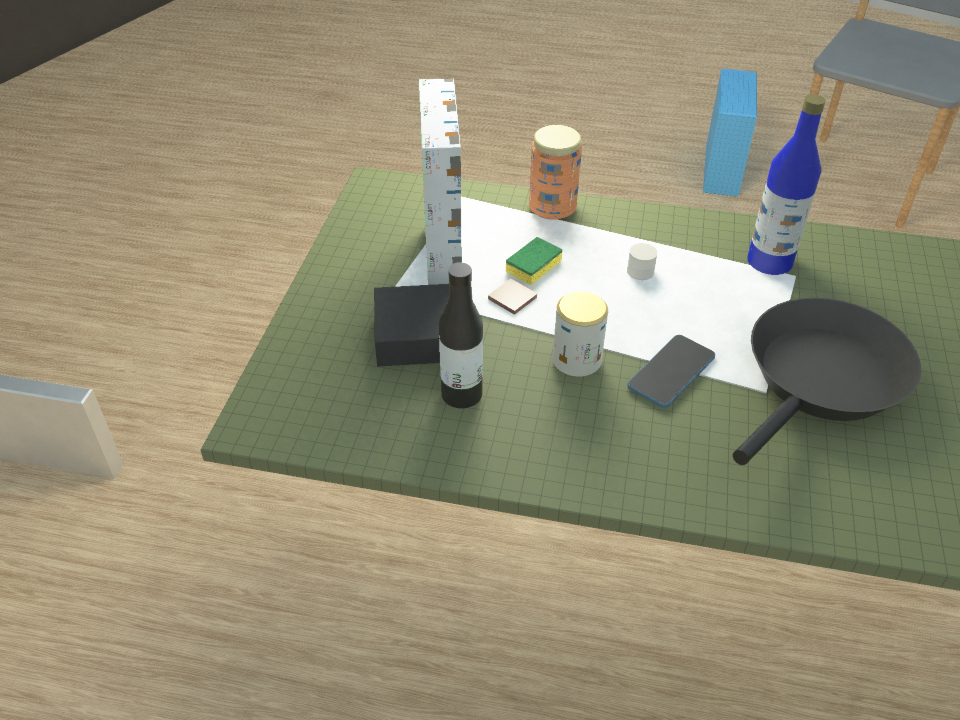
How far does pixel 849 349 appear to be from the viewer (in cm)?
143.1

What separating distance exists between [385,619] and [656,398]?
0.98 metres

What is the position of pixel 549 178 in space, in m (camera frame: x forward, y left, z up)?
(1.607, -0.119, 0.310)

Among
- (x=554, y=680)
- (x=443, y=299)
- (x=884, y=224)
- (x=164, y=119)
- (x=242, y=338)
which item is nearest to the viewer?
(x=443, y=299)

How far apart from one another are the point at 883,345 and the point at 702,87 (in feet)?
8.41

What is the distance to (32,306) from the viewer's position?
2.78m

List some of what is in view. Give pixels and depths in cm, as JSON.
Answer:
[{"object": "cylinder", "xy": [642, 261], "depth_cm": 152.6}, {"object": "can", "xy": [579, 333], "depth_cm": 133.1}]

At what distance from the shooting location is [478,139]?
3.45 metres

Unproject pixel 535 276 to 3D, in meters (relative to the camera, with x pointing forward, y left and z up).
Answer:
(1.537, -0.091, 0.136)

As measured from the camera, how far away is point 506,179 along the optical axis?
128.62 inches

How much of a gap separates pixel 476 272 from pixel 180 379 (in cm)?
130.5

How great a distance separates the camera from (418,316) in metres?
1.41

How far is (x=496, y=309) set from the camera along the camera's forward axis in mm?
1500

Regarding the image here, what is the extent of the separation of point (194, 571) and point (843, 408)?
4.816 ft

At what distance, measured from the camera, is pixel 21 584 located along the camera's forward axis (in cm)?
210.8

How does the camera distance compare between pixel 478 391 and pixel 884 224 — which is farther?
pixel 884 224

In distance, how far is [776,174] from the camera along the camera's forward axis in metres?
1.45

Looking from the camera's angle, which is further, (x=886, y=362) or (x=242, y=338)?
(x=242, y=338)
